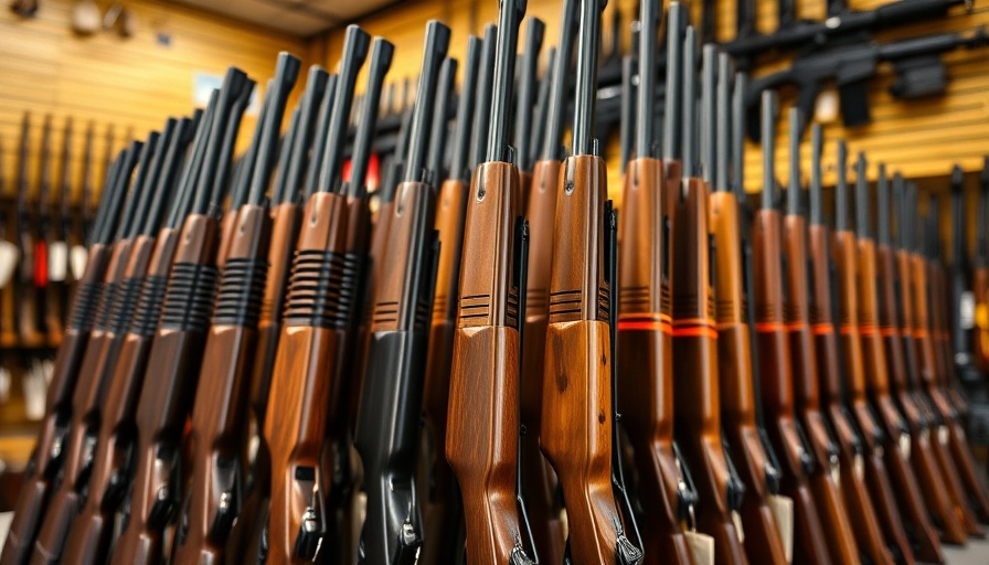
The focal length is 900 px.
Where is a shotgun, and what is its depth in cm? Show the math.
Location: (908, 360)
Endpoints: (879, 171), (942, 562)
Size in pixels = √((942 − 879)² + (562 − 171)²) = 396 px
True size ≈ 92.5 cm
Depth = focal length × true size ÷ size in pixels = 900 × 92.5 ÷ 396 = 210.2 cm
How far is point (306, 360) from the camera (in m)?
1.275
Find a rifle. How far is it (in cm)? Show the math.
Location: (882, 385)
Endpoints: (859, 153), (918, 557)
Size in pixels = √((918 − 859)² + (557 − 153)²) = 408 px
True size ≈ 89.5 cm
Depth = focal length × true size ÷ size in pixels = 900 × 89.5 ÷ 408 = 197.4 cm
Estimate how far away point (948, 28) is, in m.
2.714
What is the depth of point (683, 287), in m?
1.406
